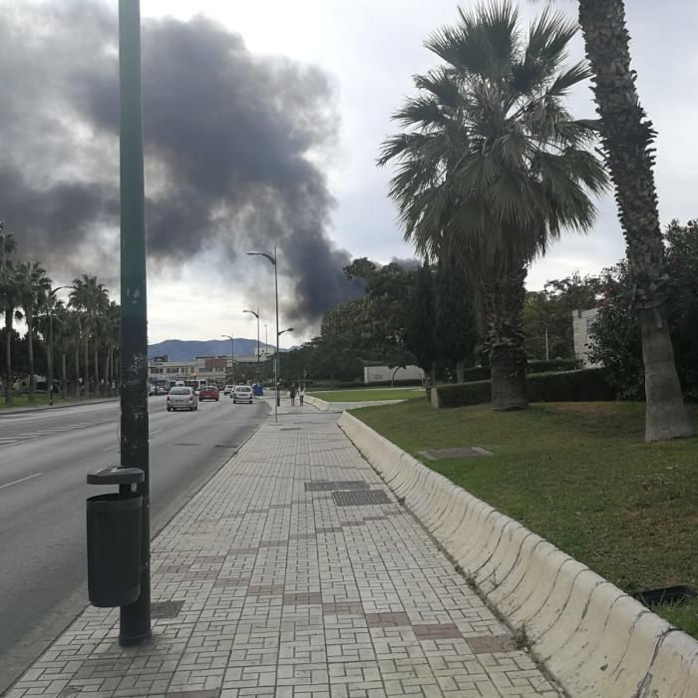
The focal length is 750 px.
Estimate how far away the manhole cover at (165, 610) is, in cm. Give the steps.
Opposite edges: (151, 609), (182, 606)
True size ≈ 24.4 cm
Size in the image = √((182 - 151)² + (609 - 606)²) = 31 px
Depth = focal length × true size / size in the image = 750 × 24.4 / 31 = 590.3 cm
